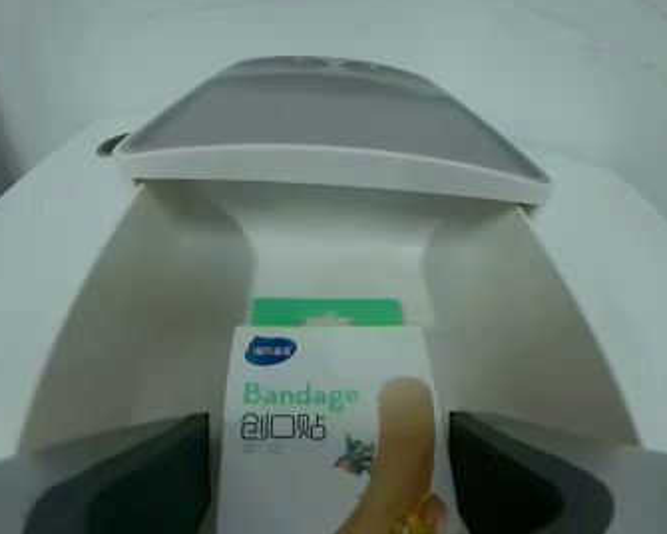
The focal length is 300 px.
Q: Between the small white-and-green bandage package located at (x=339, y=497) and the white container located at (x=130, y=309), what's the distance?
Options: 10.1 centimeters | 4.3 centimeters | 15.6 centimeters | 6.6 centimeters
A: 10.1 centimeters
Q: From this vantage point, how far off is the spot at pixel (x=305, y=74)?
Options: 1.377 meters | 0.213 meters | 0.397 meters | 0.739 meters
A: 0.213 meters
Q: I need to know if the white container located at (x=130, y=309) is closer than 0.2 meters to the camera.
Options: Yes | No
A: Yes
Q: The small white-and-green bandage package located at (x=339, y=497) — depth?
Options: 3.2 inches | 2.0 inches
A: 3.2 inches
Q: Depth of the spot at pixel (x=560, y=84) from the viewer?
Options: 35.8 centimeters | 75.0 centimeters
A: 35.8 centimeters
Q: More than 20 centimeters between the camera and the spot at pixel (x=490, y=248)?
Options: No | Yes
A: No
